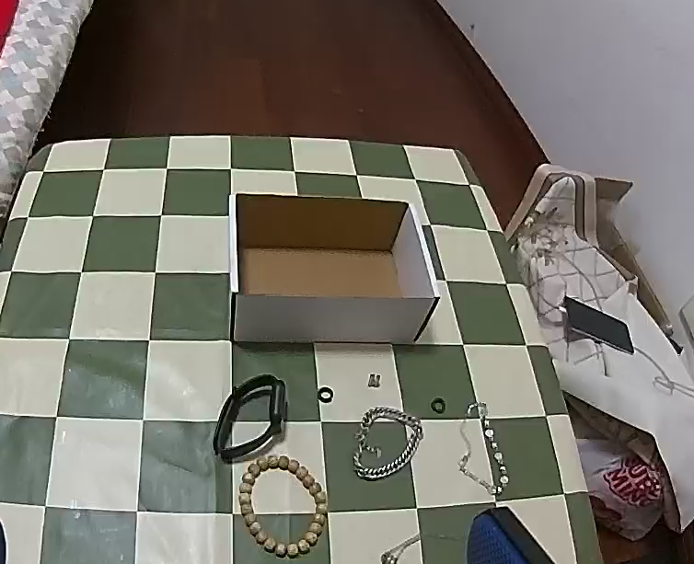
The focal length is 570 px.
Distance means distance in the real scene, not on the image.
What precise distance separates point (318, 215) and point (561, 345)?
1.938 ft

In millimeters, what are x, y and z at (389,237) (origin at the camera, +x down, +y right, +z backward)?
(-47, 46, -598)

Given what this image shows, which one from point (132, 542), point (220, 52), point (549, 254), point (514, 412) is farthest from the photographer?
point (220, 52)

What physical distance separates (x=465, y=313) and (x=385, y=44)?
5.188 feet

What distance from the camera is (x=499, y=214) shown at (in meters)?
1.41

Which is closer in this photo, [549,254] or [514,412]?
[514,412]

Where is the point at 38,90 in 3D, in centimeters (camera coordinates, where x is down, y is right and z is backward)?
(-30.6, -44.9, -73.0)

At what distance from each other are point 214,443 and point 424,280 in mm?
237

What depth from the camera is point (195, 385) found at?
467 mm

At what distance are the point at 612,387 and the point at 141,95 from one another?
136.4 centimetres

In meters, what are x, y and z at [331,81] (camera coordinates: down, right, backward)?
(-0.613, -0.027, -1.657)

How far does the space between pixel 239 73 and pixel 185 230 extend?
118.6 centimetres

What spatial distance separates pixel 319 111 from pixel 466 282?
41.61 inches

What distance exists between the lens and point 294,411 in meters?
0.47

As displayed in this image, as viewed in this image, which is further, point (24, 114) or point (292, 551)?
point (24, 114)

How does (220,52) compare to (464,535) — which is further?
(220,52)

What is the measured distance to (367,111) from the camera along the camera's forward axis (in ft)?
5.18

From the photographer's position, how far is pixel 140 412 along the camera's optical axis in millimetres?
439

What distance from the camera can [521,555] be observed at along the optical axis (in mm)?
93

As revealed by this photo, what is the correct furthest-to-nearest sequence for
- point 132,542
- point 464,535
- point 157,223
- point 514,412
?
point 157,223 → point 514,412 → point 464,535 → point 132,542

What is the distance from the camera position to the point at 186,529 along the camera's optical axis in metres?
0.39

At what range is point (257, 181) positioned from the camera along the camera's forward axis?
646 mm

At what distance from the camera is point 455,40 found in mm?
1959
